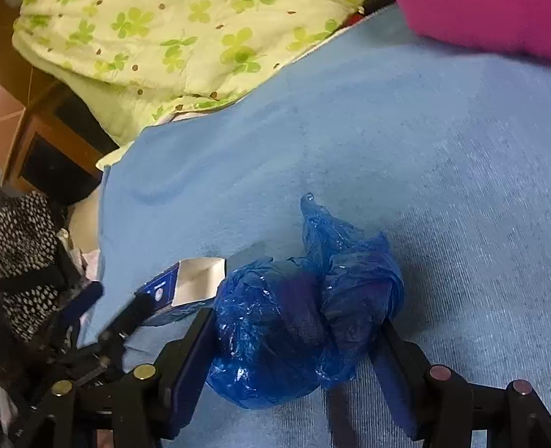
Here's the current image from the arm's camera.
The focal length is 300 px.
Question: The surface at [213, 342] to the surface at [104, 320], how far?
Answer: Estimated: 0.439 meters.

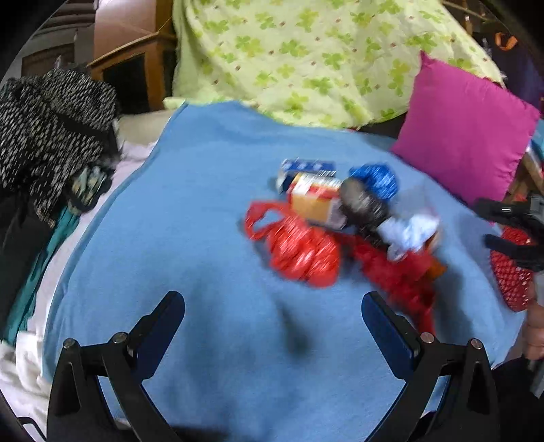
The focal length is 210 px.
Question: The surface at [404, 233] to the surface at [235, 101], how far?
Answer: Estimated: 0.643 meters.

